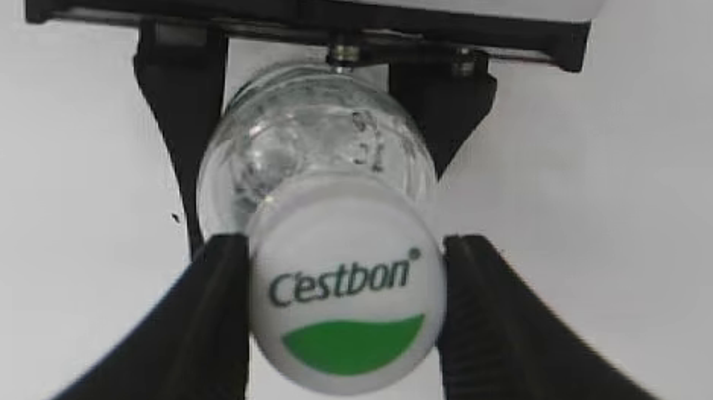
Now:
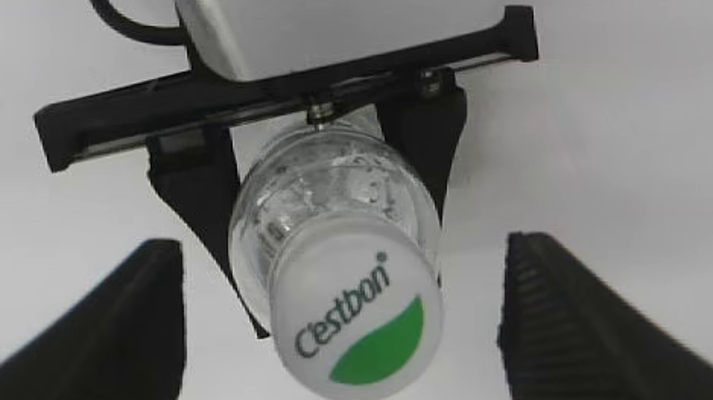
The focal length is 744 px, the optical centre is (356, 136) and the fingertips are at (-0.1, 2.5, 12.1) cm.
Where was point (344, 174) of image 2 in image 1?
[334, 125]
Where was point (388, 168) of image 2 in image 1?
[392, 135]
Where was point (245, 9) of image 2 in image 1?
out of view
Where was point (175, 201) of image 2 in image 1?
[153, 97]
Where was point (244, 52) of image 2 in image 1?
out of view
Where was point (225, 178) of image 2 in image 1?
[213, 90]
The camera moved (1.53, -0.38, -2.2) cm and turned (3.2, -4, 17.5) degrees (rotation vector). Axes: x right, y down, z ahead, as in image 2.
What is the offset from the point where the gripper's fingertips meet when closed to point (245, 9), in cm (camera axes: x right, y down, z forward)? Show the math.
In image 1: out of view, so can't triangulate
Depth by eye ≈ 14.9 cm
Right of the camera = (x − centre x) × depth ÷ focal length = (245 − 356) × 14.9 ÷ 744 = -2.2 cm
Down from the camera = (y − centre y) × depth ÷ focal length = (9 − 136) × 14.9 ÷ 744 = -2.5 cm
Offset = (right, down, depth) − fingertips = (-2.2, -2.5, 14.9) − (-0.1, 2.5, 12.1) = (-2.1, -5.0, 2.8) cm
Between the fingers? no
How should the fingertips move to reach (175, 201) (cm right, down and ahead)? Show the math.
In image 1: (153, 97)
Lens distortion: small
Corrected for the turn = (153, 97) rotated by (-3.2, 4, -17.5) degrees = (211, 192)
Disparity in x = 211 − 175 = 36 px
Pixels from centre = 211 − 356 = -145 px
Depth = (focal length × move right − pixels from centre × move ahead) ÷ disparity = (744 × 1.53 − (-145) × (-2.2)) ÷ 36 = (1138.32 − 319) ÷ 36 = 819.32 ÷ 36 = 22.8 cm
Right of the camera = (x − centre x) × depth ÷ focal length = (175 − 356) × 22.8 ÷ 744 = -5.5 cm
Down from the camera = (y − centre y) × depth ÷ focal length = (201 − 136) × 22.8 ÷ 744 = 2.0 cm
Offset = (right, down, depth) − fingertips = (-5.5, 2.0, 22.8) − (-0.1, 2.5, 12.1) = (-5.4, -0.5, 10.7) cm
Between the fingers? no
